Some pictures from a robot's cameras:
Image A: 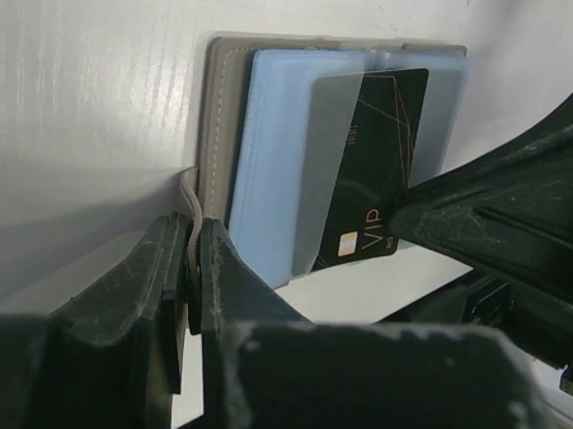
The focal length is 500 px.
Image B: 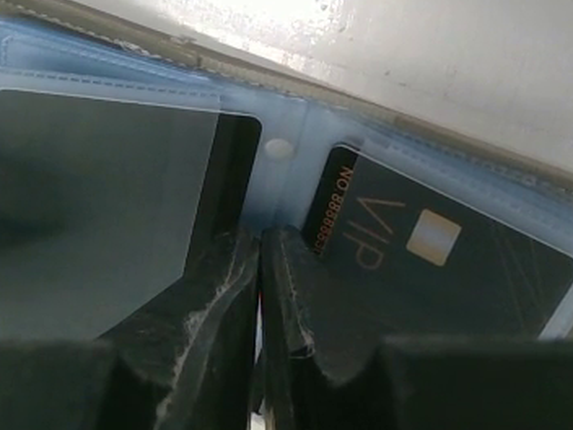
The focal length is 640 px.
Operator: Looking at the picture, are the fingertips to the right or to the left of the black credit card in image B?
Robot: left
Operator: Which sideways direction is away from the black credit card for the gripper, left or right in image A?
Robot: left
